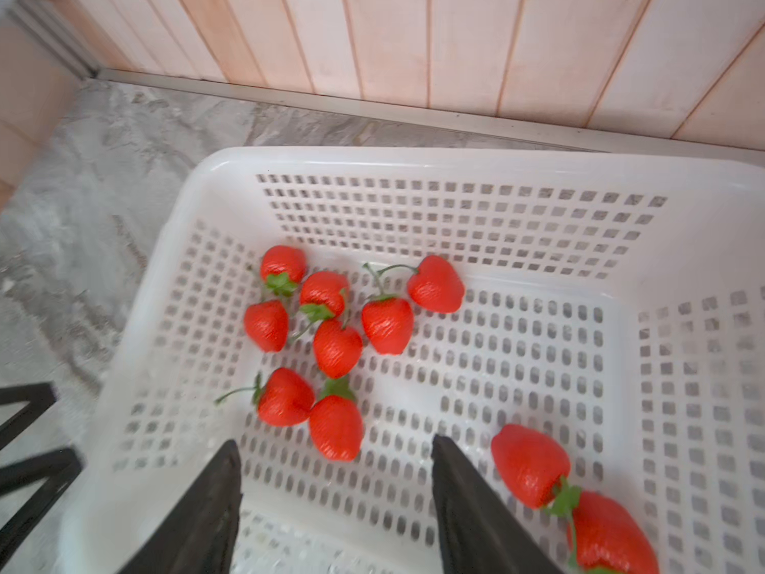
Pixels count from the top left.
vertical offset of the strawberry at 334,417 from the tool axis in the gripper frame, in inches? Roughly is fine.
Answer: down by 4 in
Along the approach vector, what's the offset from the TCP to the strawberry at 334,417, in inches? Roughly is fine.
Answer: approx. 4 in
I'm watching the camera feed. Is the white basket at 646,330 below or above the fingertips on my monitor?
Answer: above
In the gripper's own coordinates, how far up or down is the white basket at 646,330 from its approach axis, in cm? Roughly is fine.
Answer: down by 5 cm
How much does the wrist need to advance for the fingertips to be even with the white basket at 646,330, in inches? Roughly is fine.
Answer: approx. 5 in
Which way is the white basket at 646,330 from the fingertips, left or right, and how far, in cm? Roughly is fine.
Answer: right by 20 cm
